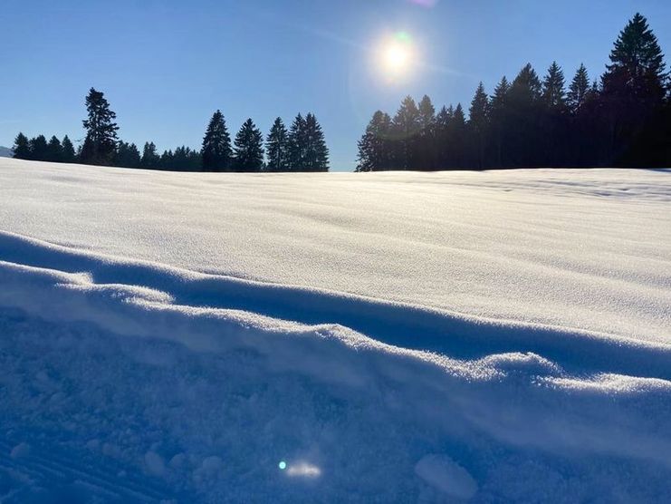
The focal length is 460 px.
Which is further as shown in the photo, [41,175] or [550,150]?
[550,150]

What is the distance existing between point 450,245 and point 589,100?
32.7m

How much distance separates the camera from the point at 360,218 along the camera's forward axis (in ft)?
13.8

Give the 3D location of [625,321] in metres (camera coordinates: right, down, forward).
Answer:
(1.25, 0.30, 1.97)

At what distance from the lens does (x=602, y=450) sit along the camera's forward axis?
1.32 meters

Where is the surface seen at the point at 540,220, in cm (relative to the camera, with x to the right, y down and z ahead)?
(220, -34, 491)

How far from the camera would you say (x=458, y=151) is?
125 feet

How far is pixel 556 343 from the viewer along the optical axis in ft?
5.36

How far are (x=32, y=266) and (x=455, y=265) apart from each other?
2.22 metres

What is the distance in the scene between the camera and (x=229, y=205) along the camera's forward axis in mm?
4527

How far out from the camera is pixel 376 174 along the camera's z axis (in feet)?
48.8

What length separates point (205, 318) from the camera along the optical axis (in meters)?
1.73

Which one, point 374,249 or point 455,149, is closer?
point 374,249

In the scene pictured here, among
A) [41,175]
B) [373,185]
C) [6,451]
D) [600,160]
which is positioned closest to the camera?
[6,451]

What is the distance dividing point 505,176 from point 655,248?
31.1 ft

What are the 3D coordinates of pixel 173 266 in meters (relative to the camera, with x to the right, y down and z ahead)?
(-0.79, 0.07, 2.24)

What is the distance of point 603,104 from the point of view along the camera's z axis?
2831 cm

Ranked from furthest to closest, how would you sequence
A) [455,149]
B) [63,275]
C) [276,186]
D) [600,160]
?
[455,149] → [600,160] → [276,186] → [63,275]

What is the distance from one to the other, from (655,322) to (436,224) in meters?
2.29

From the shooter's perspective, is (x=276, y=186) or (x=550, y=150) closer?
(x=276, y=186)

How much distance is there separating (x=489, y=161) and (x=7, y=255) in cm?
3746

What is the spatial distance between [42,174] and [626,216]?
288 inches

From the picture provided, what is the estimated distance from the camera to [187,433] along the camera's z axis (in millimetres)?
1514
